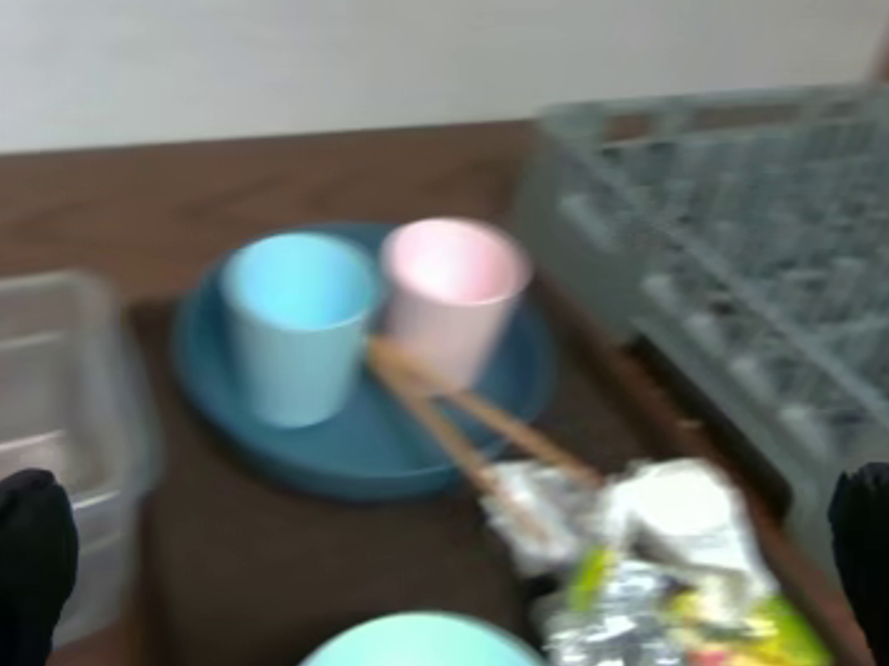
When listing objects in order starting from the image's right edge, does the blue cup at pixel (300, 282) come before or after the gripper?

After.

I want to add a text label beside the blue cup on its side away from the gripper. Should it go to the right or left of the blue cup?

Left.

